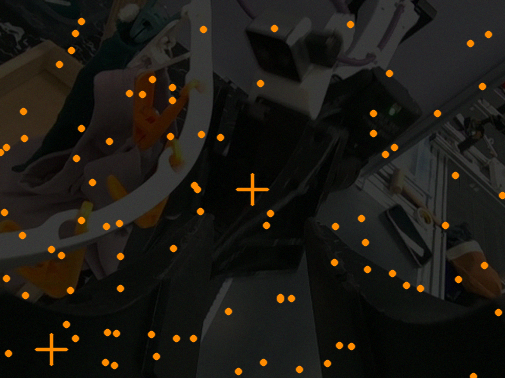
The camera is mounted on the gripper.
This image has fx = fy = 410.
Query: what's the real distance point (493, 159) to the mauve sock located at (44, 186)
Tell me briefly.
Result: Looks like 55.2 inches.
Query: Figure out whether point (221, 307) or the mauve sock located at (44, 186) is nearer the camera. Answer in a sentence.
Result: It looks like the mauve sock located at (44, 186) is nearer.
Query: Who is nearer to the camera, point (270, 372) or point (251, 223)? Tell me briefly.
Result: Looks like point (251, 223).
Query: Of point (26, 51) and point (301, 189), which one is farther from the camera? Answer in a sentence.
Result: Point (26, 51) sits farther back.
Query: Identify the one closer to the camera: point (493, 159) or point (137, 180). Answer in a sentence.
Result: Point (137, 180) is the nearer one.
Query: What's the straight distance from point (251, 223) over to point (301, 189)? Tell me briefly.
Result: About 1.4 inches, straight-line.
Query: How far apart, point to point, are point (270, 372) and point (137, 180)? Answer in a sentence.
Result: It's about 16.6 inches.
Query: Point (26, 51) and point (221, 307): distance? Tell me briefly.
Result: Roughly 18.4 inches in a straight line.
